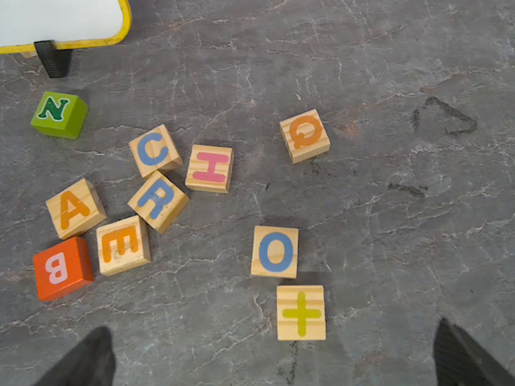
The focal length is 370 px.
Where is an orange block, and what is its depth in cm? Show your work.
Position in the image: (61, 265)
Opposite edges: (52, 247), (72, 292)
Span in the image = √((72 − 52)² + (292 − 247)²) = 49 px
Actual span ≈ 3.1 cm
Depth = focal length × actual span / span in the image = 370 × 3.1 / 49 = 23.4 cm
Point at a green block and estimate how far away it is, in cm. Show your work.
Position in the image: (61, 111)
Opposite edges: (52, 136), (68, 94)
Span in the image = √((68 − 52)² + (136 − 94)²) = 45 px
Actual span ≈ 3.3 cm
Depth = focal length × actual span / span in the image = 370 × 3.3 / 45 = 27.1 cm
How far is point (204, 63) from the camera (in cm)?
32.4
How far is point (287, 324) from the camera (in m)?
0.230
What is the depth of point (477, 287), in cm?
24.6
